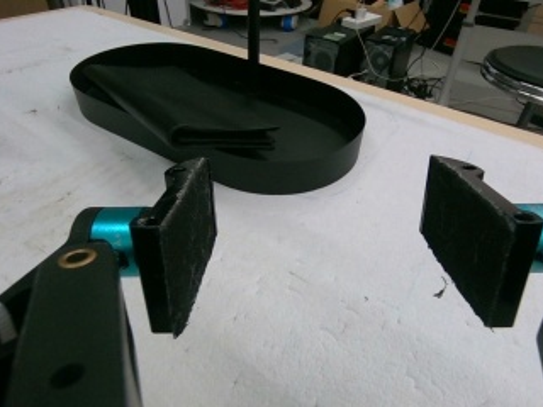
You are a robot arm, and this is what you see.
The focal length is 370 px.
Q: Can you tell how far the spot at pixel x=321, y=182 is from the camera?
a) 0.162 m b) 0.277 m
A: b
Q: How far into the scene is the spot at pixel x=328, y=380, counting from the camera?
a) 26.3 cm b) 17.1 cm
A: b
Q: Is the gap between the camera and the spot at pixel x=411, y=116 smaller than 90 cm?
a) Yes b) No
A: a
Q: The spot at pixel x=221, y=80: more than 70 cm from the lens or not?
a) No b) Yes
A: a
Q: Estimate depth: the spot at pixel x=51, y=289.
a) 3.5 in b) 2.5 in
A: b
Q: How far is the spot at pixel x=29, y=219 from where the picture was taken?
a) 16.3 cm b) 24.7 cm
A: b
